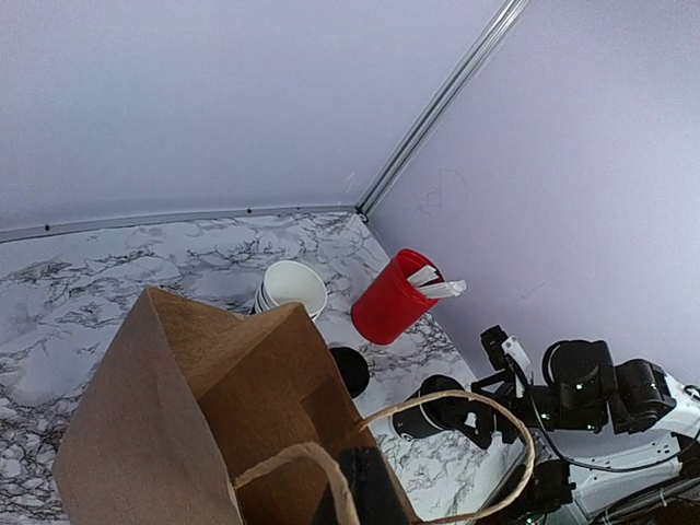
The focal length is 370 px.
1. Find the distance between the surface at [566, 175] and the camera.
Maybe 63.7 cm.
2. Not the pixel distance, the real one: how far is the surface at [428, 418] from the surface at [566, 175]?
Roughly 52.7 cm in a straight line.
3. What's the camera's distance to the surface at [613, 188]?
57.5 cm, roughly.
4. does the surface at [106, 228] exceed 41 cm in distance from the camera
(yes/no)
yes
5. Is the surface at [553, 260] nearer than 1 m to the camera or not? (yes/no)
yes
